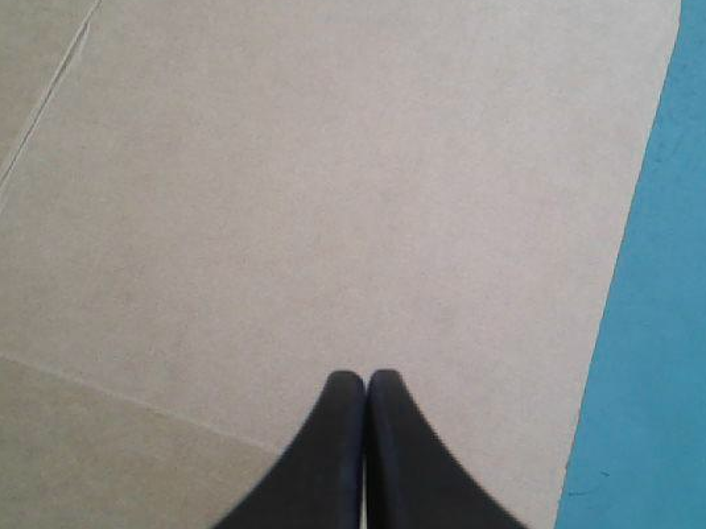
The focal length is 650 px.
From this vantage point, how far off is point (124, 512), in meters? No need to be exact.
0.28 m.

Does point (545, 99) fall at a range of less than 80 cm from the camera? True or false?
True.

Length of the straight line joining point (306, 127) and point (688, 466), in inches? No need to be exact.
10 in.

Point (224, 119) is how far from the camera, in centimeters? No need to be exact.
32 cm.

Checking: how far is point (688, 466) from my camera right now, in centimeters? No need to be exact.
31 cm.

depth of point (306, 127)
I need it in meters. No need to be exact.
0.32 m.

